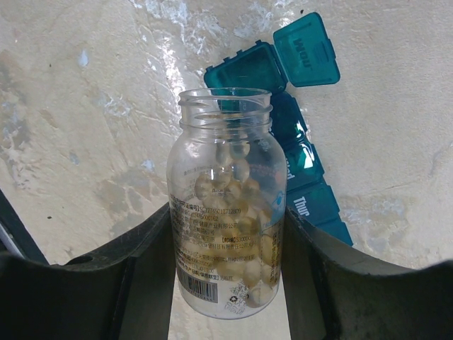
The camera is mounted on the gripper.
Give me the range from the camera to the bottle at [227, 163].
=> About 0.099m.
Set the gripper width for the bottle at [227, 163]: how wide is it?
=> About 0.047m.
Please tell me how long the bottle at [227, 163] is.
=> About 0.094m.
